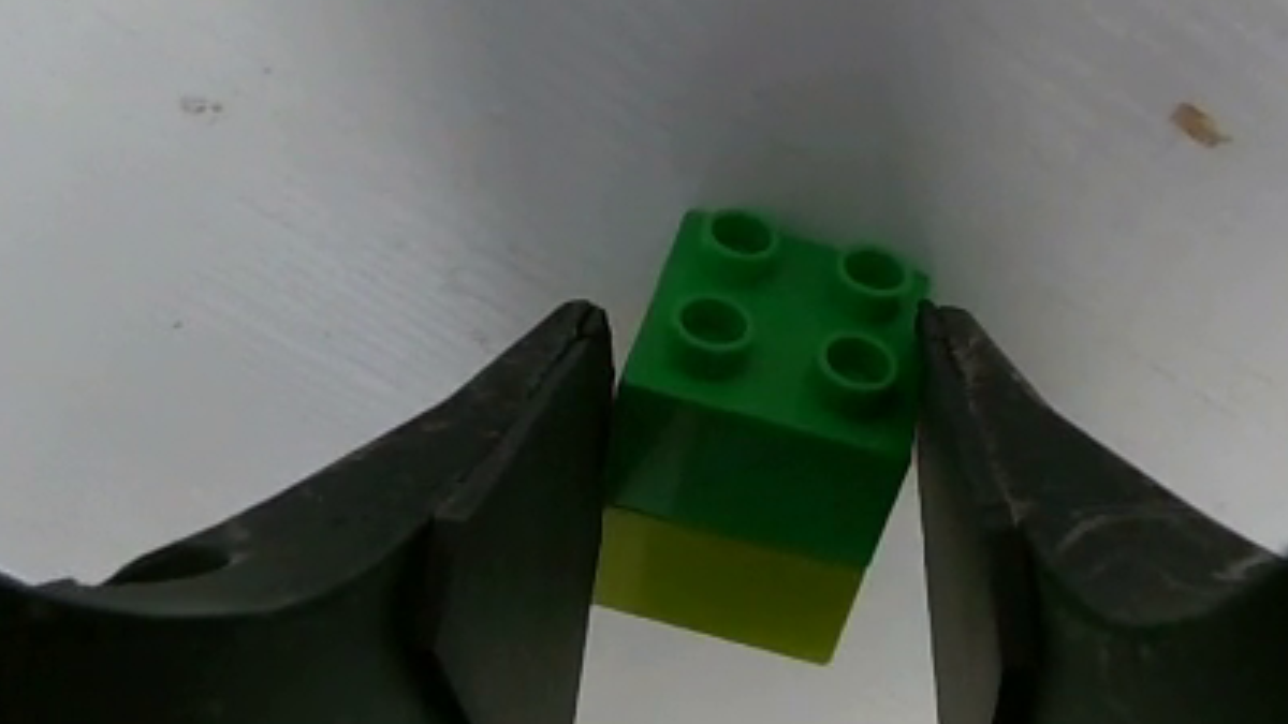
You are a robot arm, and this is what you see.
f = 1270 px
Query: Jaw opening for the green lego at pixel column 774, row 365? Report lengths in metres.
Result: Best guess: 0.031 metres.
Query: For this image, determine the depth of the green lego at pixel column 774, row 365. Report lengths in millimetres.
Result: Its depth is about 139 millimetres.
